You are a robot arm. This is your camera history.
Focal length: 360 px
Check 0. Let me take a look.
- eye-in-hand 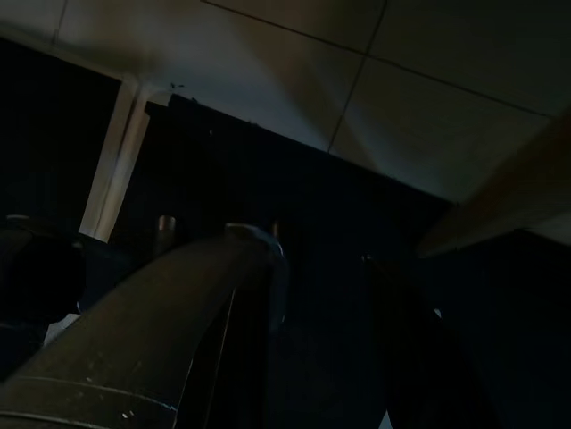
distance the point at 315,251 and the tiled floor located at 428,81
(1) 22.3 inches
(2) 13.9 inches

2

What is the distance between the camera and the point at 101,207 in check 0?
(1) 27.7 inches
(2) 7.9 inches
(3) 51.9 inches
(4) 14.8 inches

1

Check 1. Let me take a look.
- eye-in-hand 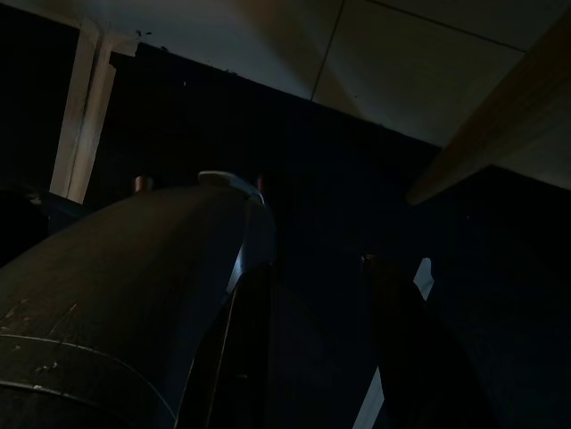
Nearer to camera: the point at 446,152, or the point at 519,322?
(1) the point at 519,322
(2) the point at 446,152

2

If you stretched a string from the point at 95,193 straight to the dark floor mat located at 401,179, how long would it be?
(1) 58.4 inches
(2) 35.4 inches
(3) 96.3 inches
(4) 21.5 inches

4

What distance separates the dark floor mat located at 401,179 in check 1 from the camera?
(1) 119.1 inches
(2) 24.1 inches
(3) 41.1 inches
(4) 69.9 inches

2

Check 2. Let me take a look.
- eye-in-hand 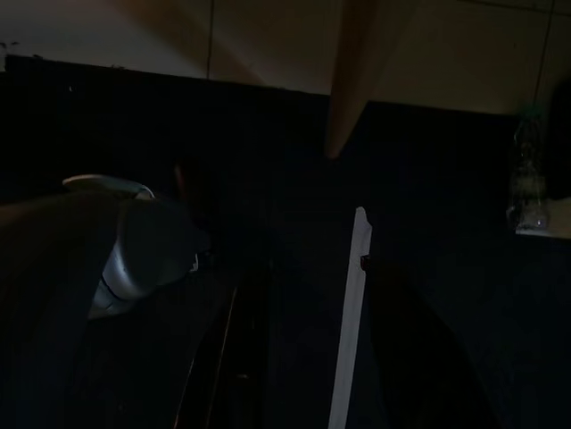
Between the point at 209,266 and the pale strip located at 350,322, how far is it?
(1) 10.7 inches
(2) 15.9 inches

1

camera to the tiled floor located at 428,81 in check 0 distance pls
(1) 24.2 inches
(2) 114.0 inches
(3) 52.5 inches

1

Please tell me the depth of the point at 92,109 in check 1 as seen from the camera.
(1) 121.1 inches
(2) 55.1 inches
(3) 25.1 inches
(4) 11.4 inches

3

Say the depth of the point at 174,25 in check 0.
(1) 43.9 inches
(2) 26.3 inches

2

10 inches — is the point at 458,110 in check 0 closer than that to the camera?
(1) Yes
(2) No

2

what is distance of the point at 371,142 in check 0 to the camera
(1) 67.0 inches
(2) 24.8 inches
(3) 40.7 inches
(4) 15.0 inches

2

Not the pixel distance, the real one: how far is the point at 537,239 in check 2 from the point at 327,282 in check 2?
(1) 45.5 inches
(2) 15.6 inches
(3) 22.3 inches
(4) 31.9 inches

2

